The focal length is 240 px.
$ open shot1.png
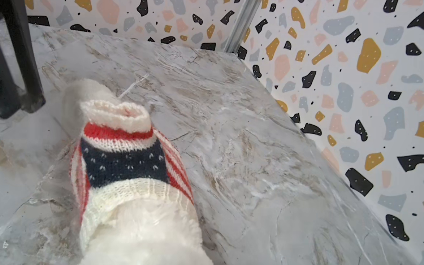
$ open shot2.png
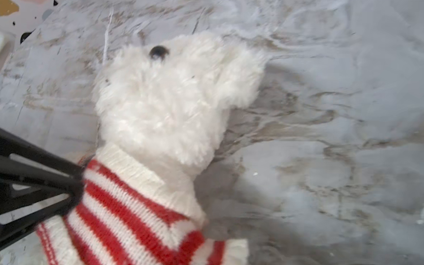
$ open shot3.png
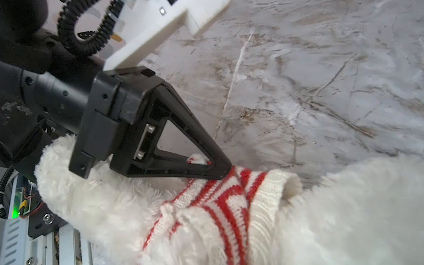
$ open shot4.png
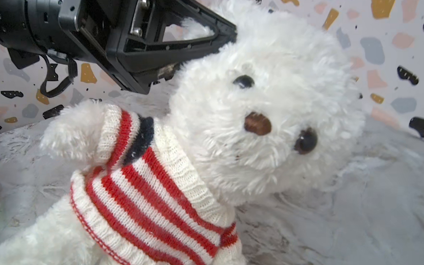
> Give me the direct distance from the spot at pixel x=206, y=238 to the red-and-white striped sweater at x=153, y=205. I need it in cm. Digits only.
5.0
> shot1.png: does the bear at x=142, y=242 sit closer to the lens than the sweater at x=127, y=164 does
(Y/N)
Y
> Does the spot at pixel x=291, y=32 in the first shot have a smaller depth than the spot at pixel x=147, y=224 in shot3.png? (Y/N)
N
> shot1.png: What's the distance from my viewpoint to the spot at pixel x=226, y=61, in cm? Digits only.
75.9
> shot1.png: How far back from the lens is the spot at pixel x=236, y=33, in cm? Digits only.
83.7
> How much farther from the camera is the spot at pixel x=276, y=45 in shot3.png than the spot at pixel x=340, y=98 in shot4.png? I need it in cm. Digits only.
26.7
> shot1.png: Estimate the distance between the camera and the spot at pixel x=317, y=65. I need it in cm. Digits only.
65.6
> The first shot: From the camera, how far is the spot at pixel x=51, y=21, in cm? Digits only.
56.9
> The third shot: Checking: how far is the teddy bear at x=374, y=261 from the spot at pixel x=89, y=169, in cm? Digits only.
14.9
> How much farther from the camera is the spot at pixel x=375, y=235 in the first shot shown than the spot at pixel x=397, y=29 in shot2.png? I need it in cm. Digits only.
21.1
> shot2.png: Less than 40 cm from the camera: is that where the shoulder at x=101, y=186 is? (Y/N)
Y
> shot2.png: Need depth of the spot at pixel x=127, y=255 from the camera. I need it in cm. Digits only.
11.4
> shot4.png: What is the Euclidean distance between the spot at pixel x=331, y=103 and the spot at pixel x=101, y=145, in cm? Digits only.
14.9
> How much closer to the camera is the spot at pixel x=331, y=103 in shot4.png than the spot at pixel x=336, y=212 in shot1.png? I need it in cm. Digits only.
31.1
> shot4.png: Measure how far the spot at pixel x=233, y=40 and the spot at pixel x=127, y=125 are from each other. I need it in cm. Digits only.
9.2
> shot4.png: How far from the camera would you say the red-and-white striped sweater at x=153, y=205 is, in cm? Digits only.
16.3
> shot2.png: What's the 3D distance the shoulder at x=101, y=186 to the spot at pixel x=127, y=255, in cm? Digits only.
4.8
